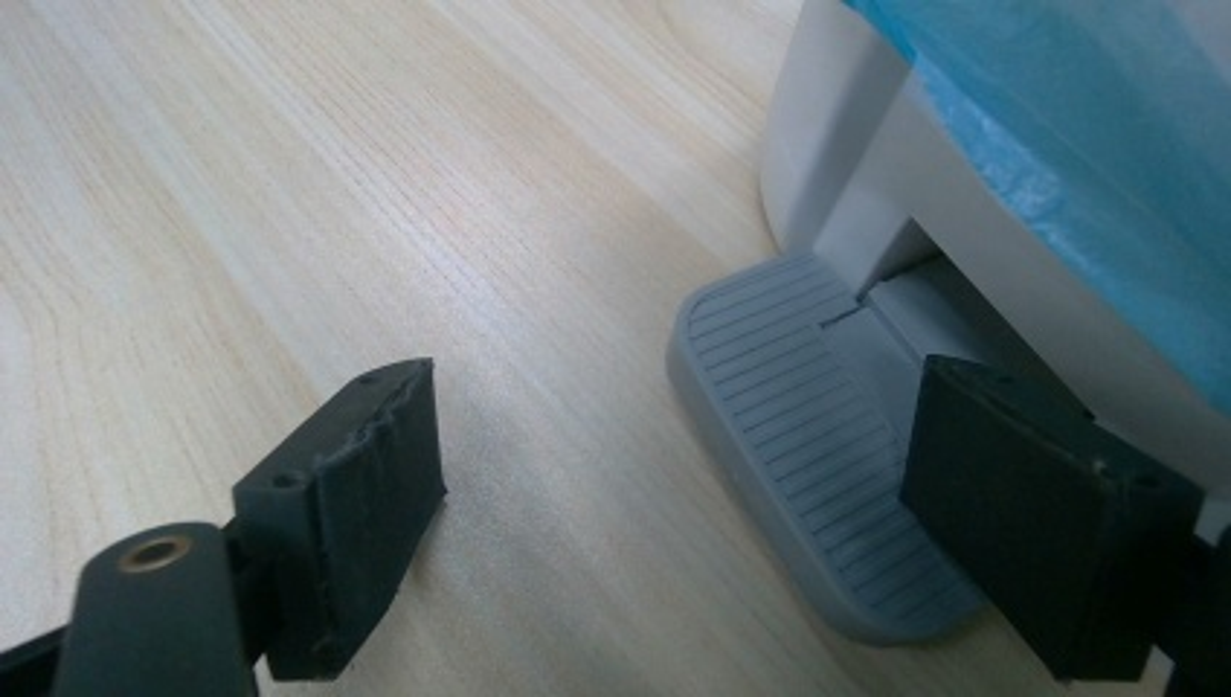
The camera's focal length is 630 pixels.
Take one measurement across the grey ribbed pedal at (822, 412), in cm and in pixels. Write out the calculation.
Physical span ~ 6.8 cm
Edge pixels: (737, 274), (952, 623)
Apparent span = sqrt((952 - 737)**2 + (623 - 274)**2) = 410 px
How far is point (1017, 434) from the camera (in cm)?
7.0
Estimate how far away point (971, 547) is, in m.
0.08
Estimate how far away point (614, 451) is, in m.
0.11
